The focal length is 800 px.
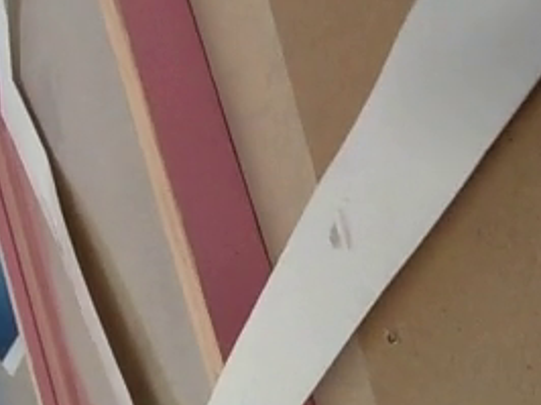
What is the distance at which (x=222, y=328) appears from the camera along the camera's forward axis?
200 mm

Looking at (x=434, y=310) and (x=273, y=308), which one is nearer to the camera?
(x=434, y=310)

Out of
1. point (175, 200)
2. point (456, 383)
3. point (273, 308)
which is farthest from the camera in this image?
point (175, 200)

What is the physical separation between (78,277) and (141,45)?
0.226 metres

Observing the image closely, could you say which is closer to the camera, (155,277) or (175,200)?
(175,200)

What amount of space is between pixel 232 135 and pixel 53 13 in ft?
0.568

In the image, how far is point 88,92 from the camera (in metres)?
0.328

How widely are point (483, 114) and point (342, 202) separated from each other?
0.039 meters

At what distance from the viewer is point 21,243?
49.8cm

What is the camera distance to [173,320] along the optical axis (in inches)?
11.50

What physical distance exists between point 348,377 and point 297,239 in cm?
4.1

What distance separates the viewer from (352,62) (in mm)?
153

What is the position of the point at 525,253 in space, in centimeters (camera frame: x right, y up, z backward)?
(4.0, -0.8, -12.2)

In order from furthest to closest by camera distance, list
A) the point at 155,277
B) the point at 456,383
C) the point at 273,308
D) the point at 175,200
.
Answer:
the point at 155,277
the point at 175,200
the point at 273,308
the point at 456,383

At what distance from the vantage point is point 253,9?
0.188 meters

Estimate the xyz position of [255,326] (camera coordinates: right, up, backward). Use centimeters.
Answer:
(-0.3, -2.8, -18.0)

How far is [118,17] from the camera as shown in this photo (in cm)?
21.3

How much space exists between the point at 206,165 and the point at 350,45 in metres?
0.068

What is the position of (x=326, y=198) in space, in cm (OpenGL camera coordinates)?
(1.1, 0.1, -15.1)

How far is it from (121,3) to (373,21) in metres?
0.093

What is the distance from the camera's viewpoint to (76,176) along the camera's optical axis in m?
0.375

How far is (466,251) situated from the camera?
13.4 centimetres

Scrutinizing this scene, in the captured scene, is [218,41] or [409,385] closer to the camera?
[409,385]
